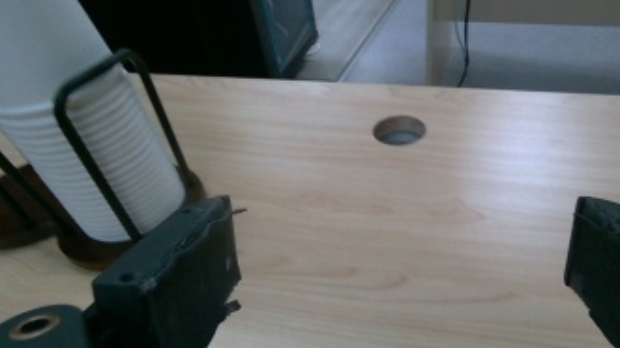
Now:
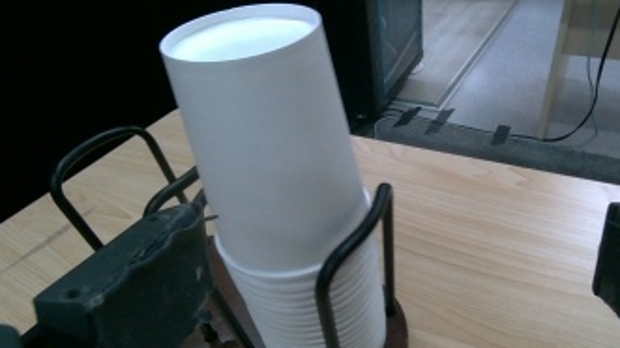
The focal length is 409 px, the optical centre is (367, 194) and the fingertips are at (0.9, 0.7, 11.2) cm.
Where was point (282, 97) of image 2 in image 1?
out of view
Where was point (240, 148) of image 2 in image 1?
out of view
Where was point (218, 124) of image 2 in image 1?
out of view
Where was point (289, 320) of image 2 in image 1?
[58, 161]
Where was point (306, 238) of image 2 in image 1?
[41, 74]
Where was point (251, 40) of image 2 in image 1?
out of view
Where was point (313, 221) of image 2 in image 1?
[44, 59]
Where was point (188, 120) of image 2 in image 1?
out of view
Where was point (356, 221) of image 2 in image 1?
[89, 63]
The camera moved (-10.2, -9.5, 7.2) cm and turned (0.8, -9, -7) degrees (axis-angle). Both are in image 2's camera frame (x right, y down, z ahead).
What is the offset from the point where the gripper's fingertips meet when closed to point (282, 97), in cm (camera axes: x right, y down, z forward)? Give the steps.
Match in image 1: out of view, so can't triangulate
Depth by eye ~ 13.1 cm
Right of the camera = (x - centre x) * depth / focal length = (282 - 367) * 13.1 / 409 = -2.7 cm
Down from the camera = (y - centre y) * depth / focal length = (97 - 194) * 13.1 / 409 = -3.1 cm
From the fingertips = (right, down, depth) - fingertips = (-2.7, -3.1, 13.1) - (0.9, 0.7, 11.2) = (-3.6, -3.8, 1.9) cm
Would closing now pinch that exact spot? no
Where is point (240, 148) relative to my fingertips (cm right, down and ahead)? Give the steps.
Match in image 1: out of view, so can't triangulate
Depth by eye ~ 13.7 cm
Right of the camera = (x - centre x) * depth / focal length = (240 - 367) * 13.7 / 409 = -4.3 cm
Down from the camera = (y - centre y) * depth / focal length = (148 - 194) * 13.7 / 409 = -1.5 cm
From the fingertips = (right, down, depth) - fingertips = (-4.3, -1.5, 13.7) - (0.9, 0.7, 11.2) = (-5.2, -2.2, 2.5) cm
Would closing now pinch that exact spot? no
